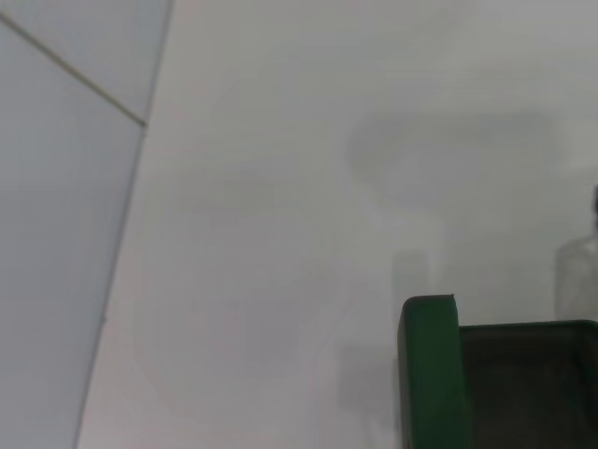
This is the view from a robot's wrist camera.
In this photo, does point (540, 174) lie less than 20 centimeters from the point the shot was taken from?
Nope.

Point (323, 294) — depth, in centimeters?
Approximately 31.2 centimeters.

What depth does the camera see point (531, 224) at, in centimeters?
Point (531, 224) sits about 27.7 centimeters away.

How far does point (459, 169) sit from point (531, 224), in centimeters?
Estimated: 4.7 centimeters.

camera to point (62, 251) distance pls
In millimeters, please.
It's 334 millimeters away.

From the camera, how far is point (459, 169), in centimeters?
Looks like 30.2 centimeters.

